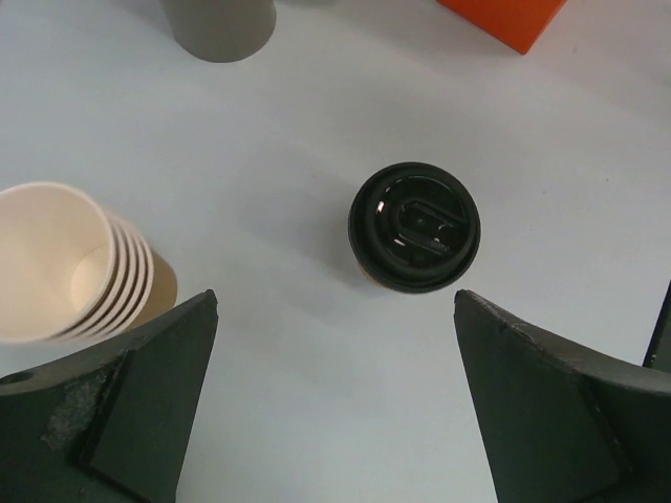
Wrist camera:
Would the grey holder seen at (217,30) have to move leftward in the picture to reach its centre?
No.
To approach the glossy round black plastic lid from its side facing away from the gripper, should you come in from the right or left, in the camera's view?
Right.
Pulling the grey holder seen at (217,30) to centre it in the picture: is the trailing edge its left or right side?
Left.
